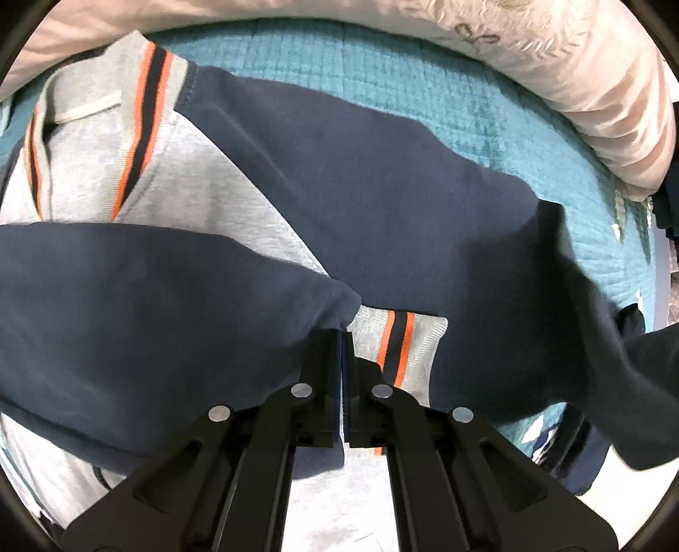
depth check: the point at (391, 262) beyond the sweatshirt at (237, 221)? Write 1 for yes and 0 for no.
1
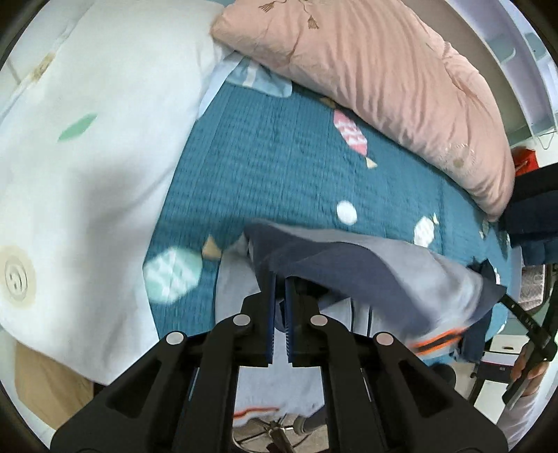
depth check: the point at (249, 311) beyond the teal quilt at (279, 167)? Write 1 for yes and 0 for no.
0
